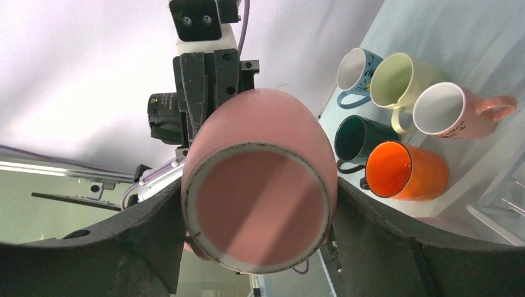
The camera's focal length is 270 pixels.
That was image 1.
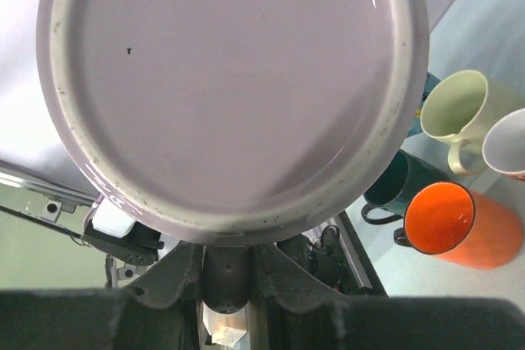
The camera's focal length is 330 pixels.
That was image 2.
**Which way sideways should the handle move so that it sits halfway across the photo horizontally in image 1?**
left

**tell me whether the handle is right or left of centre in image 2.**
right

